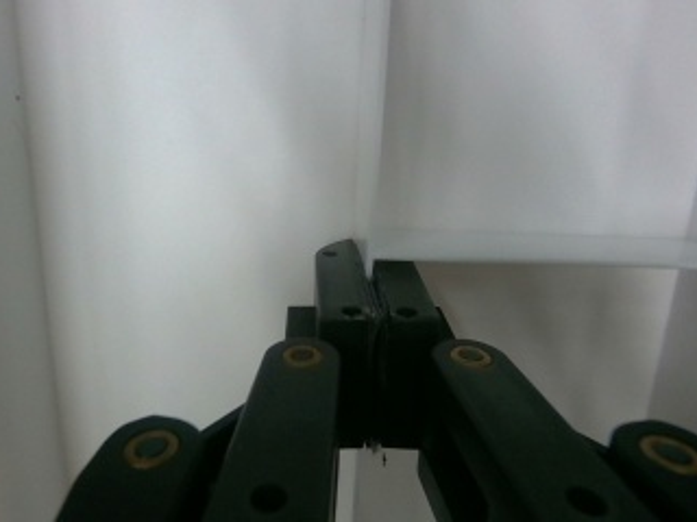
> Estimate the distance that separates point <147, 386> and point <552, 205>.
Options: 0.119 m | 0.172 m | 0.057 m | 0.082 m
0.172 m
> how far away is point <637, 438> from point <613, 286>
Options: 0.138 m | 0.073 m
0.138 m
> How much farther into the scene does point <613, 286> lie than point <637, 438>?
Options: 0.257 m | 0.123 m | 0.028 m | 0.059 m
0.123 m
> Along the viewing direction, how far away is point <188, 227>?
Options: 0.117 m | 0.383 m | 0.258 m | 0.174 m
0.174 m
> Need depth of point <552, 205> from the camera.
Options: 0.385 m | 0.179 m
0.179 m
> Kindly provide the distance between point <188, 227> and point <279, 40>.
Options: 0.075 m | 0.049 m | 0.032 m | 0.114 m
0.075 m
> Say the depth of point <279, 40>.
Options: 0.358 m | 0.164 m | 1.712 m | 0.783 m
0.164 m
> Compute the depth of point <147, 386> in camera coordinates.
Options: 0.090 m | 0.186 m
0.186 m
